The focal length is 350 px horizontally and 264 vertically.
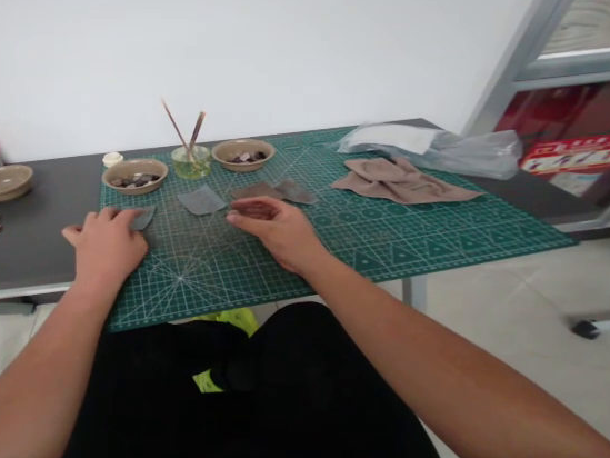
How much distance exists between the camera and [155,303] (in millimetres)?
409

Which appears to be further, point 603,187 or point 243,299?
point 603,187

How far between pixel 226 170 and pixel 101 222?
291mm

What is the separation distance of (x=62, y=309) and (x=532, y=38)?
3.192 feet

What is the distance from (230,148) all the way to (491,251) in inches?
16.58

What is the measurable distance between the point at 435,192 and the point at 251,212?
0.295 meters

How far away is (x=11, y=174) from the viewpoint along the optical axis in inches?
19.22

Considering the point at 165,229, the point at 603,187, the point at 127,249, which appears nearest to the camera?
the point at 127,249

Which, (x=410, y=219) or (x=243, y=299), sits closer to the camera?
(x=243, y=299)

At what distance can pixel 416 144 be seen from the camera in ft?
2.237

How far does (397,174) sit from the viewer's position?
0.603 m

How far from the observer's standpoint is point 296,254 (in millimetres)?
429

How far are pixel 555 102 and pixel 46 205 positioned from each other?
1.998 m

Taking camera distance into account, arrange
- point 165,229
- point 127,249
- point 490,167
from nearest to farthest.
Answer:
point 127,249 < point 165,229 < point 490,167

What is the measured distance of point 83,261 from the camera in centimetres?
37.6

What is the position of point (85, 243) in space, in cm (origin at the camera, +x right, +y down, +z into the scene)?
(-26.2, 3.1, 37.9)

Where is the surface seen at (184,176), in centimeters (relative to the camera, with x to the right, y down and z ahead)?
(-21.0, -12.1, 59.1)

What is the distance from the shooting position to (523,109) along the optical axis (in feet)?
4.911

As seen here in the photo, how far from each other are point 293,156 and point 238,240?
290 mm

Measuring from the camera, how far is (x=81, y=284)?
0.346 meters

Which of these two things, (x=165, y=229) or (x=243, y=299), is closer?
(x=243, y=299)

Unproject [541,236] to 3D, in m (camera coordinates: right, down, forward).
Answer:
(0.281, 0.002, 0.565)

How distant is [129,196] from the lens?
0.530 meters
